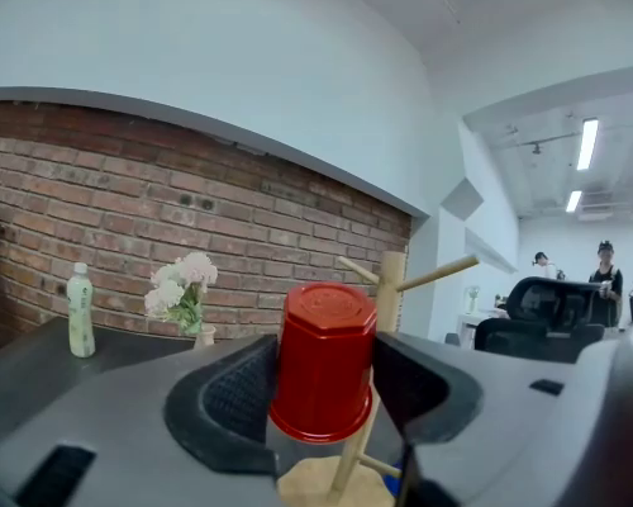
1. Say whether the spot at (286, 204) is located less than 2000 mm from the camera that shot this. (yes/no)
Yes.
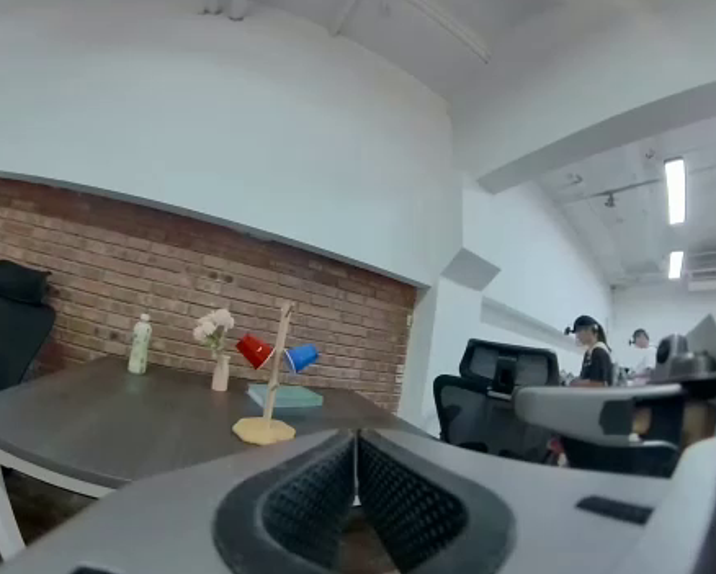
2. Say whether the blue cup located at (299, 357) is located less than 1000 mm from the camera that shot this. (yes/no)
Yes.
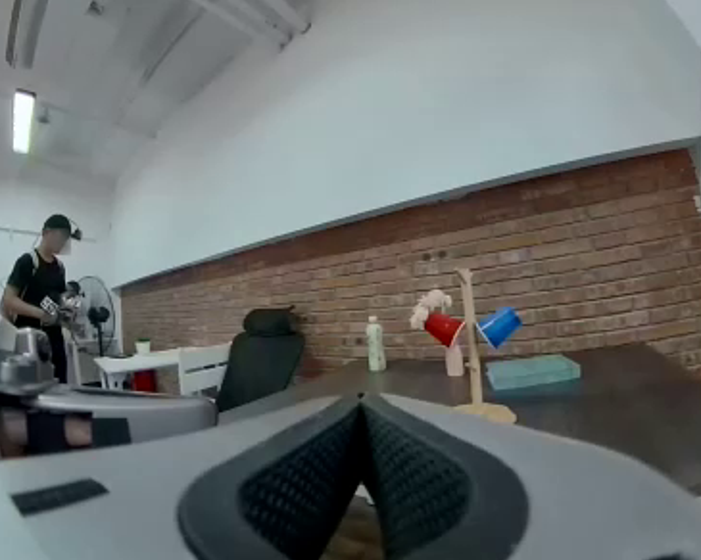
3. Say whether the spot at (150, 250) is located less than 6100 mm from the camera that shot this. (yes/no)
Yes.
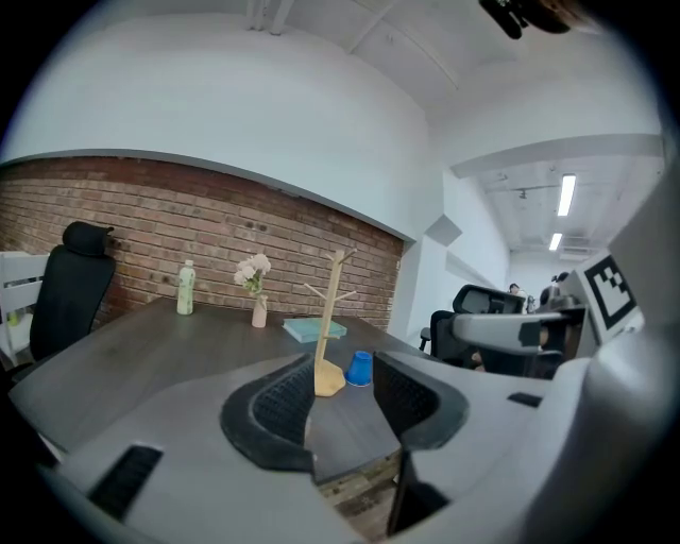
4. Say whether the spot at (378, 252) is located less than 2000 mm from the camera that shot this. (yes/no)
Yes.
